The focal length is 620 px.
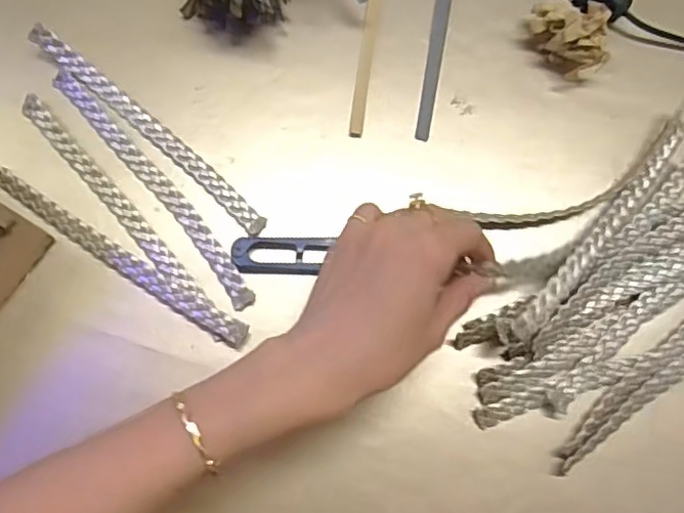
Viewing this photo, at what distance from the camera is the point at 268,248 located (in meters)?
0.37

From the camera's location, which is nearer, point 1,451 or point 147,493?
point 147,493

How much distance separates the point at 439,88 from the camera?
0.41 metres

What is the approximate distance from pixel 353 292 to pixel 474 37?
22.0 centimetres

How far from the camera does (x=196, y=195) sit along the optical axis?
0.38 metres

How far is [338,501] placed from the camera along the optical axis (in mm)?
339

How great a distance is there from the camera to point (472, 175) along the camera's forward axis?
399 millimetres

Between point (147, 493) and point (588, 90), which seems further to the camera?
point (588, 90)

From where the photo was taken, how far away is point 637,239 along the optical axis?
38.5cm

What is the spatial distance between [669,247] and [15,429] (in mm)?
395

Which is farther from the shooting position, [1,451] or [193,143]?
[193,143]

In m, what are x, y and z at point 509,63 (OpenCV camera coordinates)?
(0.109, -0.126, 0.422)

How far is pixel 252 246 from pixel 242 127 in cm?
8.2

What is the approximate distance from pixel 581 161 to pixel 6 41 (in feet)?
1.22

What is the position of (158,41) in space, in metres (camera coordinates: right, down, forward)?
(-0.120, -0.140, 0.402)

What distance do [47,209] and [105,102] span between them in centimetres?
7.8

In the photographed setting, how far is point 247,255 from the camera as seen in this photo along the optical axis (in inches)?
14.40

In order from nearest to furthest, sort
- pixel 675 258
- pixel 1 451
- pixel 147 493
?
pixel 147 493
pixel 1 451
pixel 675 258

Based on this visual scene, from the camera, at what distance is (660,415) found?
14.51 inches

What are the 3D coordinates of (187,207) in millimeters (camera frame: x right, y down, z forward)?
(-94, -30, 374)

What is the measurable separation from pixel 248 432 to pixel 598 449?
0.21 m

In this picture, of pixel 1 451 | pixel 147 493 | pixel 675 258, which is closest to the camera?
pixel 147 493

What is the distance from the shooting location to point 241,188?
1.253ft
